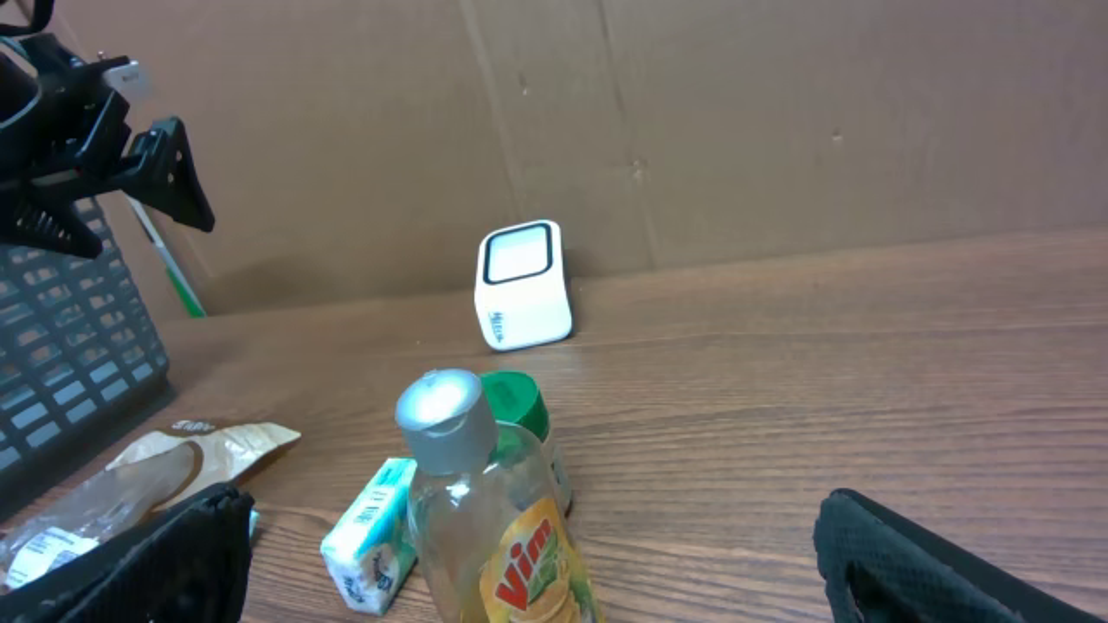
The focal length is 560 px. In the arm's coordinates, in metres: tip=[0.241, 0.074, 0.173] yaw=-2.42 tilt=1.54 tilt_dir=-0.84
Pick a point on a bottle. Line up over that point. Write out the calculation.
Bottle: pixel (502, 568)
Spot straight below the gripper: below the picture
Offset right in the picture ≈ -0.041 m
Offset up in the picture ≈ 0.067 m
Picture right, in the arm's axes = (cos(yaw), sin(yaw)) = (cos(-2.42), sin(-2.42)) = (-0.751, -0.661)
Picture up, in the arm's axes = (-sin(yaw), cos(yaw)) = (0.661, -0.751)
Move = offset right × picture right + offset up × picture up = -0.041 × (-0.751, -0.661) + 0.067 × (0.661, -0.751) = (0.075, -0.023) m
New position = tip + move = (0.241, 0.074) + (0.075, -0.023) = (0.316, 0.051) m
Distance to move = √(0.075² + (-0.023)²) = 0.078 m
Lined up already (within 0.02 m)? 0.078 ≥ 0.02, so no
